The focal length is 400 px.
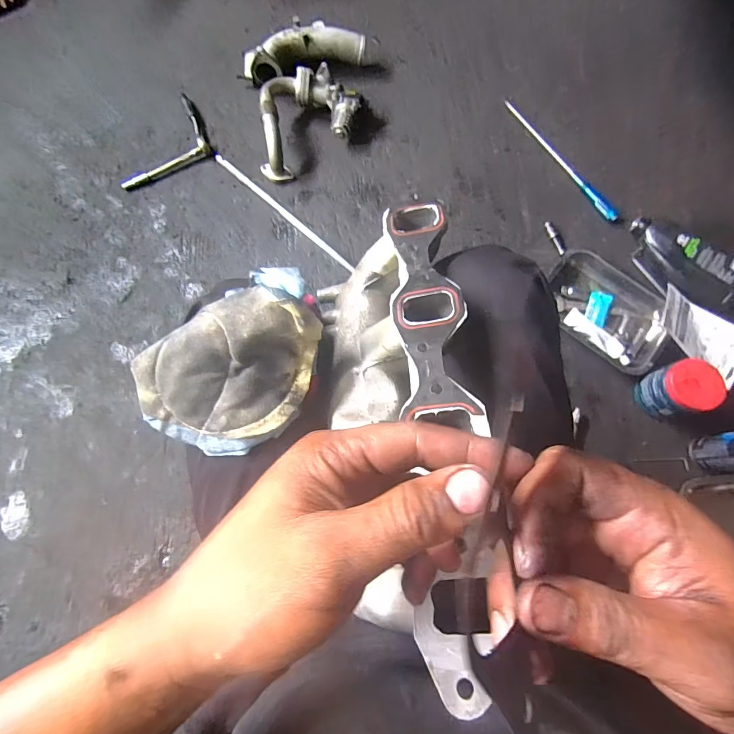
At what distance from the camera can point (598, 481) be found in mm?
166

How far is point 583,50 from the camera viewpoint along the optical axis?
1015 millimetres

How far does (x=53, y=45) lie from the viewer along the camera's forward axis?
1082 mm

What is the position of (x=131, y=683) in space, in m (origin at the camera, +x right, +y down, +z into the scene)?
(-0.091, 0.123, 0.155)

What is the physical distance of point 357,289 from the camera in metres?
0.426

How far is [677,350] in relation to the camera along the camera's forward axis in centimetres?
75.5

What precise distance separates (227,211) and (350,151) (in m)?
0.327

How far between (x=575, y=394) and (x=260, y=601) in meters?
0.795

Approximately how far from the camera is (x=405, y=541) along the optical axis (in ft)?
0.479

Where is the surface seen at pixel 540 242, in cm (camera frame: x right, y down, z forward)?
(37.7, -27.1, 88.1)

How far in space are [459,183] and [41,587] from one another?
1163 millimetres

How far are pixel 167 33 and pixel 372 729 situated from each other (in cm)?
149.9

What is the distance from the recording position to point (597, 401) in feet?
2.603

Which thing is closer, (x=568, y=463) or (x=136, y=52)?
(x=568, y=463)

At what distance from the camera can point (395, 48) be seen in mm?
1056

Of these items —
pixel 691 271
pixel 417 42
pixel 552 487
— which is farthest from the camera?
pixel 417 42

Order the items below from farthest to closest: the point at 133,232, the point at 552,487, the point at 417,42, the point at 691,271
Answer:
the point at 417,42 > the point at 133,232 > the point at 691,271 > the point at 552,487

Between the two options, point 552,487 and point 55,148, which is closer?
point 552,487

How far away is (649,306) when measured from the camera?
81.7 centimetres

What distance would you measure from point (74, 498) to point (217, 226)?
63.8cm

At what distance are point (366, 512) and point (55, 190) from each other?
3.939 feet

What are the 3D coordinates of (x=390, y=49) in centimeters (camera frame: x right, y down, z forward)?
(6.1, -83.0, 105.8)

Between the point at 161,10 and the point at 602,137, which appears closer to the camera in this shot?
the point at 602,137
